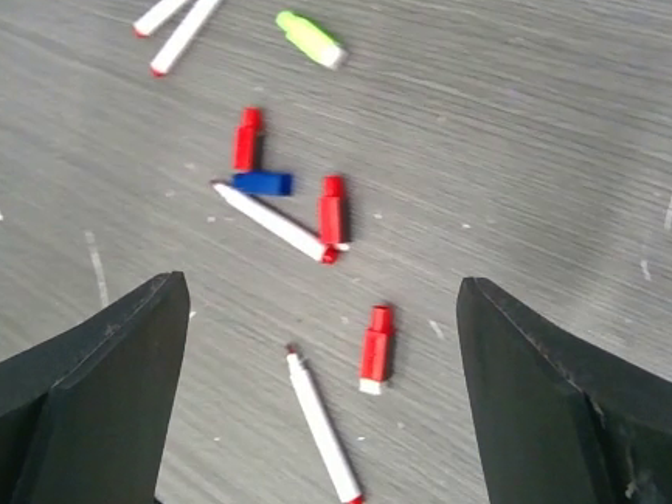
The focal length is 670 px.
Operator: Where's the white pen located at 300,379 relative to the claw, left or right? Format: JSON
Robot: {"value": "left"}
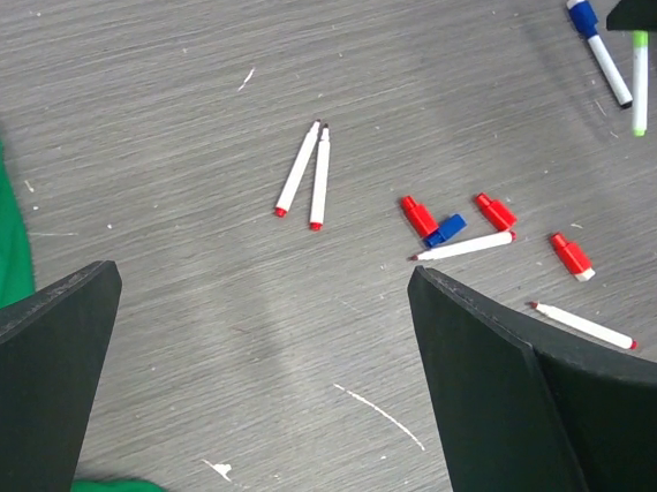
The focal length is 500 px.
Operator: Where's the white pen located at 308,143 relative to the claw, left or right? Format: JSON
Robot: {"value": "right"}
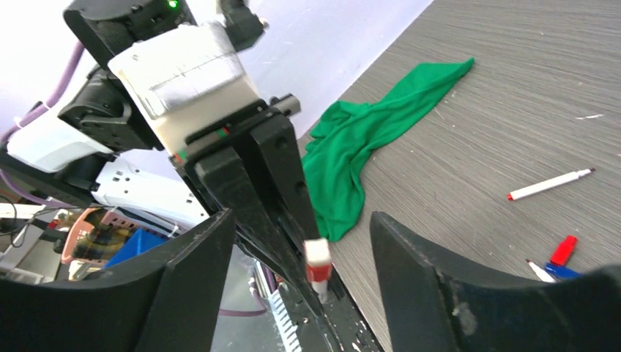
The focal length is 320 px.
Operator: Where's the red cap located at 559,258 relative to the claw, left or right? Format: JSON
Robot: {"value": "right"}
